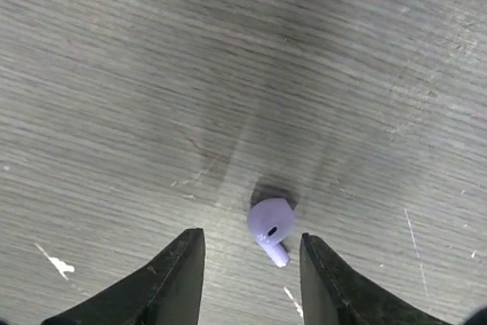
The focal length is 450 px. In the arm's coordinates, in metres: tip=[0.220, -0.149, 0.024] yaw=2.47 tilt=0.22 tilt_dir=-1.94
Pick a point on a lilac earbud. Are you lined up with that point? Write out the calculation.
Lilac earbud: pixel (270, 221)
Where the gripper would land: (250, 232)
Error right in the picture: about 0.006 m
Error up in the picture: about 0.005 m
Picture right, in the arm's axes = (cos(yaw), sin(yaw)) = (cos(2.47), sin(2.47)) = (-0.783, 0.622)
Picture up, in the arm's axes = (-sin(yaw), cos(yaw)) = (-0.622, -0.783)
Move = error right * picture right + error up * picture up = 0.006 * (-0.783, 0.622) + 0.005 * (-0.622, -0.783) = (-0.008, 0.000) m
Goal = tip + move = (0.220, -0.149) + (-0.008, 0.000) = (0.212, -0.149) m
Distance to move = sqrt((-0.008)^2 + 0.000^2) = 0.008 m
Lined up (within 0.02 m)? 0.008 < 0.02, so yes
